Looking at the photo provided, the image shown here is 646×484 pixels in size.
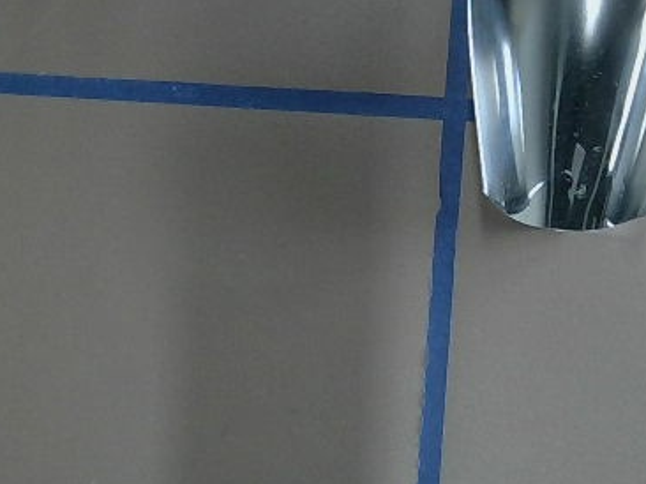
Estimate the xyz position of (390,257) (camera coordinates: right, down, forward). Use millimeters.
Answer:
(30, 7, 360)

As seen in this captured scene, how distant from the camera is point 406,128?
0.356 meters

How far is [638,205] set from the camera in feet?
1.047

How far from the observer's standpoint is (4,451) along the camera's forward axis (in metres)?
0.399

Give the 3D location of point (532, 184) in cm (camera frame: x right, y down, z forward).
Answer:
(8.7, -2.4, 33.1)

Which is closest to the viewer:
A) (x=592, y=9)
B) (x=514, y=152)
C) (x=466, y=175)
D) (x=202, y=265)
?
(x=592, y=9)

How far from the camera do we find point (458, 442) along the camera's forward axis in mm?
359

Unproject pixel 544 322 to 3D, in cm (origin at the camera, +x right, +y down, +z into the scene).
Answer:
(9.6, 3.5, 34.9)

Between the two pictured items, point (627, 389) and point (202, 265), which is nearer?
point (627, 389)

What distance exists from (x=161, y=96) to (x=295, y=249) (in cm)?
9.2

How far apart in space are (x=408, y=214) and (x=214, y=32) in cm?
11.9

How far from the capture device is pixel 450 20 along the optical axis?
0.350 metres

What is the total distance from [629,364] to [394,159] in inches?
5.33

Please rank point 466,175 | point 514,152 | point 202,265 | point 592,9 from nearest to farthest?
1. point 592,9
2. point 514,152
3. point 466,175
4. point 202,265

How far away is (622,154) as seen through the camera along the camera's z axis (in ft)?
1.036

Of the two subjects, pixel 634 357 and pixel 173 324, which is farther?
pixel 173 324

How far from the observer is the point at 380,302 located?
362mm

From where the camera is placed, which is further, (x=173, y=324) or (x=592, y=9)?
(x=173, y=324)

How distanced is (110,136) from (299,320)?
120mm

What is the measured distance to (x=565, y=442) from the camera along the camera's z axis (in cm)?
35.0

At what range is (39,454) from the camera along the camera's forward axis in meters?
0.396

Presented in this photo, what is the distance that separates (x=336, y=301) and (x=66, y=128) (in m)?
0.146

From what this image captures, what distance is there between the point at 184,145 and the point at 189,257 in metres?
0.050
